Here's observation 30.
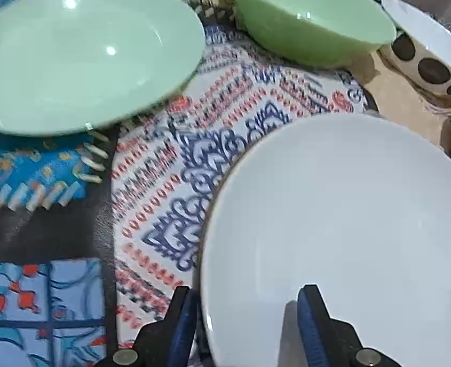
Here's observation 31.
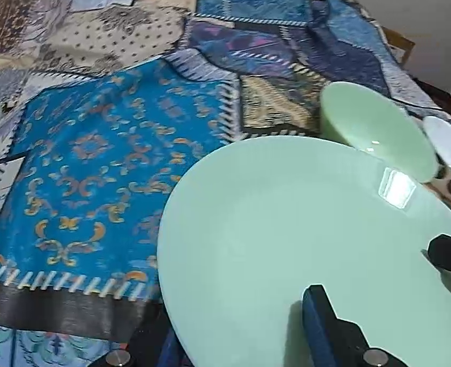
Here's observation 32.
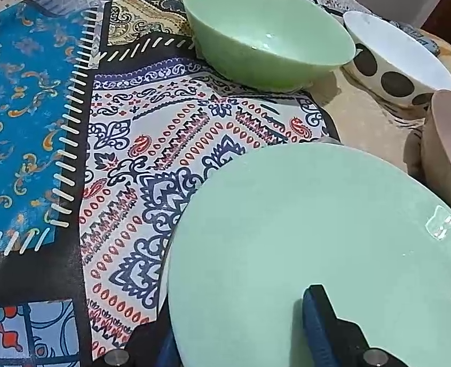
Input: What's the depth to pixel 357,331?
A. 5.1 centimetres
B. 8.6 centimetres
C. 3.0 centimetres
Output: B
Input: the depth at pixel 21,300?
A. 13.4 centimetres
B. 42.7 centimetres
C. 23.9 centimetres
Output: A
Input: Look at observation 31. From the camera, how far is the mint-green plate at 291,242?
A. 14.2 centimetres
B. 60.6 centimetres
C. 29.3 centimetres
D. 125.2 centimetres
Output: A
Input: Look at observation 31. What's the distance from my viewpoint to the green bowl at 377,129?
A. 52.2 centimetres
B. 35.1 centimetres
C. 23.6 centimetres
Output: B
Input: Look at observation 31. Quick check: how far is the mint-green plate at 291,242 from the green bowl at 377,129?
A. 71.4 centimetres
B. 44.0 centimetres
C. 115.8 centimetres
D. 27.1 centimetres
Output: D
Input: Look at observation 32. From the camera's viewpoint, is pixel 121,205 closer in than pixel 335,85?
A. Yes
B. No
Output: A
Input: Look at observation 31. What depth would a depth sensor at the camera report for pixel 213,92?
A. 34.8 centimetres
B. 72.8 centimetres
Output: A
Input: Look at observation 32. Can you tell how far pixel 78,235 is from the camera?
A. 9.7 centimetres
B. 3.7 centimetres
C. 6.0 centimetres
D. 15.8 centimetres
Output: D
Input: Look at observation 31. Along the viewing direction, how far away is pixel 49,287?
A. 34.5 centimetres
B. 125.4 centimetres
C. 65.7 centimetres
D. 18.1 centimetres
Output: D
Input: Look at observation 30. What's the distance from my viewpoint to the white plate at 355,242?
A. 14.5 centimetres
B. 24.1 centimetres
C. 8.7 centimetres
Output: A
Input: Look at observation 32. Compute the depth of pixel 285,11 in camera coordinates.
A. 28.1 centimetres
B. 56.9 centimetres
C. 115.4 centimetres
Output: A
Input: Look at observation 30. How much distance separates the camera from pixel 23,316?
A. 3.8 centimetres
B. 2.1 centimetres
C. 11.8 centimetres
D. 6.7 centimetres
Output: C
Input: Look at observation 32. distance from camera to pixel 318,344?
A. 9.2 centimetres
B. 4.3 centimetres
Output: A
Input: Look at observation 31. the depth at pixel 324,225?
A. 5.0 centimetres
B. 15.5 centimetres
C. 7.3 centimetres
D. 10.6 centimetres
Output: B
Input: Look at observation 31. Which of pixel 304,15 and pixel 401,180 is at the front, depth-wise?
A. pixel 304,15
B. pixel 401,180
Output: B
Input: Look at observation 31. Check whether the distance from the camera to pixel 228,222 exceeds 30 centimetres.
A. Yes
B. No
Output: B
